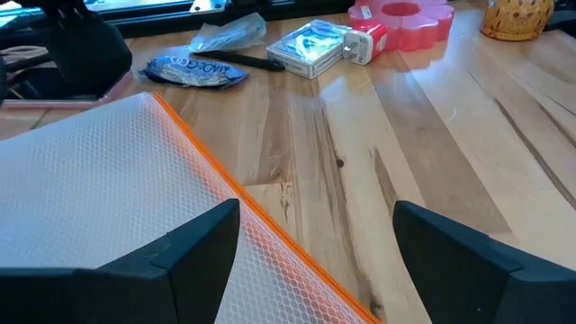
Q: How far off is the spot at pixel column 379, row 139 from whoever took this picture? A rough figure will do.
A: 24 cm from the camera.
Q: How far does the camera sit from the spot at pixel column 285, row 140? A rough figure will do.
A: It's about 25 cm away.
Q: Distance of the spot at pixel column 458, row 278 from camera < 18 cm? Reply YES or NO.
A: YES
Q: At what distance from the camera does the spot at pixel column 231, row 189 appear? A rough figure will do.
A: Roughly 22 cm.
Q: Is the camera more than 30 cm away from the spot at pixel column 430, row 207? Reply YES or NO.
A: NO
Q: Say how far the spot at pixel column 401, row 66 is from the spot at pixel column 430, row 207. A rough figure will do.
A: Best guess: 18 cm.
